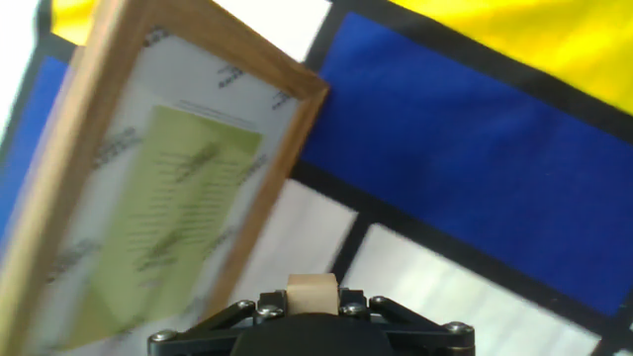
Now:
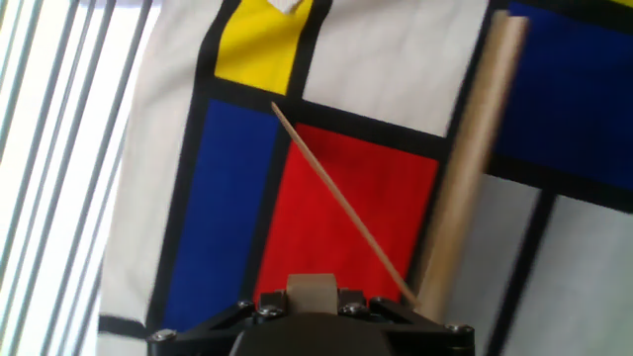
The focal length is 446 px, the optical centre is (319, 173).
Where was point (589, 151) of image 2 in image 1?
[412, 180]
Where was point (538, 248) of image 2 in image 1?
[346, 276]
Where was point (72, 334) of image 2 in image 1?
out of view
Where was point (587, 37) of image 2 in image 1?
[422, 58]
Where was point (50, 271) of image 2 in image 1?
out of view
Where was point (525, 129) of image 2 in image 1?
[348, 144]
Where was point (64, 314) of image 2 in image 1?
out of view
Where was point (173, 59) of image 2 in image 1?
[15, 10]
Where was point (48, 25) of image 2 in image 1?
out of view
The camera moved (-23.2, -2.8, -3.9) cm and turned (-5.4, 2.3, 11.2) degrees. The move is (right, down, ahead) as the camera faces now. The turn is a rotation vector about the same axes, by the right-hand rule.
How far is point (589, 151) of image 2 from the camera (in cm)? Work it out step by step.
Match in image 1: (412, 180)
Lens distortion: small
With the camera's turn undone = (412, 180) rotated by (5.4, -2.3, -11.2) degrees = (389, 122)
Parallax in x = 389 - 589 = -200 px
Pixels from centre = 389 - 319 = 70 px
Depth = (focal length · move right - pixels from centre · move ahead) / parallax = (446 · (-23.2) - 70 · (-3.9)) / (-200) = (-10347.2 - (-273)) / (-200) = -10074.2 / (-200) = 50.4 cm
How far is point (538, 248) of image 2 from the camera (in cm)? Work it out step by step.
Match in image 1: (346, 276)
Lens distortion: small
With the camera's turn undone = (346, 276) rotated by (5.4, -2.3, -11.2) degrees = (343, 227)
Parallax in x = 343 - 538 = -195 px
Pixels from centre = 343 - 319 = 24 px
Depth = (focal length · move right - pixels from centre · move ahead) / parallax = (446 · (-23.2) - 24 · (-3.9)) / (-195) = (-10347.2 - (-93.6)) / (-195) = -10253.6 / (-195) = 52.6 cm
